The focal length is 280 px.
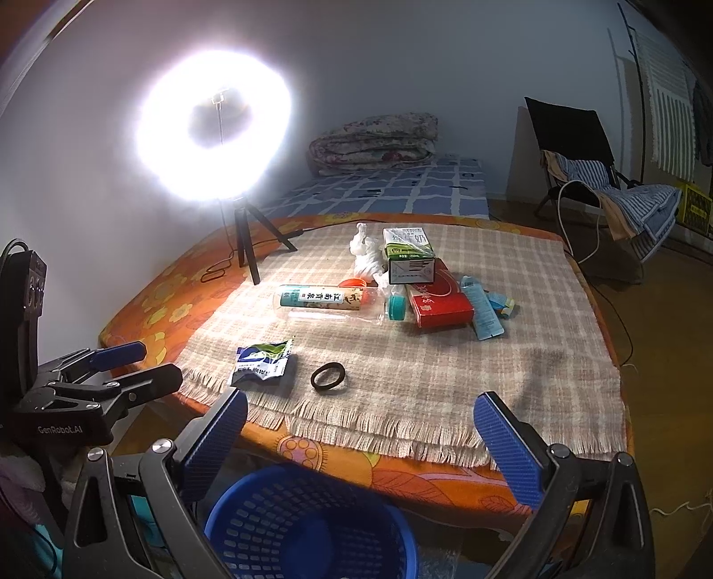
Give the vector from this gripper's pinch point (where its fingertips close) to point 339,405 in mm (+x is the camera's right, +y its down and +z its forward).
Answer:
(-23, 71, 162)

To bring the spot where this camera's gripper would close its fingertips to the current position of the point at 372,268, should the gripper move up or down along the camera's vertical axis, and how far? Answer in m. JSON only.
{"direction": "up", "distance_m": 0.100}

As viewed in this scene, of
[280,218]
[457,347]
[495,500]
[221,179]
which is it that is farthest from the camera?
[280,218]

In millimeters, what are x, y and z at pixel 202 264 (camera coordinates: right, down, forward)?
(-461, -131, 706)

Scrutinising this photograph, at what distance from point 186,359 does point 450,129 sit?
1882mm

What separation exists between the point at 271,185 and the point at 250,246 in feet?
2.991

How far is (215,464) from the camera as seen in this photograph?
77 mm

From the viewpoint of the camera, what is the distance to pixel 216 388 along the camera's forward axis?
0.332 metres

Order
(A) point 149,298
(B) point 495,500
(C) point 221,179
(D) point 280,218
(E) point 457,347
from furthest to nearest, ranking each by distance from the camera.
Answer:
1. (D) point 280,218
2. (A) point 149,298
3. (C) point 221,179
4. (E) point 457,347
5. (B) point 495,500

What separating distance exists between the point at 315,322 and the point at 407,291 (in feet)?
0.462

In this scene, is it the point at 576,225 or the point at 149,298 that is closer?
the point at 149,298

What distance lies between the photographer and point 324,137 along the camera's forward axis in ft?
4.397

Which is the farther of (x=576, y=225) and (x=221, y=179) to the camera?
(x=576, y=225)

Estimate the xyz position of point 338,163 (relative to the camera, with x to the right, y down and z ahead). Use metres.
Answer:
(-0.120, -0.847, 1.425)

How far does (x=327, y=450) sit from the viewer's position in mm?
254

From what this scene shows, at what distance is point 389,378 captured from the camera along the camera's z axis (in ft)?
0.999

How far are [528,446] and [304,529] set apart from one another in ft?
1.671

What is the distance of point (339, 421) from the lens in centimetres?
27.6

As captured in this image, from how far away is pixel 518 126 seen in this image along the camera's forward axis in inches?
49.68

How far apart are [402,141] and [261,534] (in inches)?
63.91

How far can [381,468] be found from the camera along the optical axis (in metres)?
0.231

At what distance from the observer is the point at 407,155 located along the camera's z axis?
131.0 centimetres

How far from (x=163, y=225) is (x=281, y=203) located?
1.772 ft

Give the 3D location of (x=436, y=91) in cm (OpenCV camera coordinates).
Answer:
(49.9, -141.2, 130.0)

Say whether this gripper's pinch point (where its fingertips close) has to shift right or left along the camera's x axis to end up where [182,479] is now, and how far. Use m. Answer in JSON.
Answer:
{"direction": "left", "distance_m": 0.055}

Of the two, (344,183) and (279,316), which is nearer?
(279,316)

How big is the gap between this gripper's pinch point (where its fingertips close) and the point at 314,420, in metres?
0.183
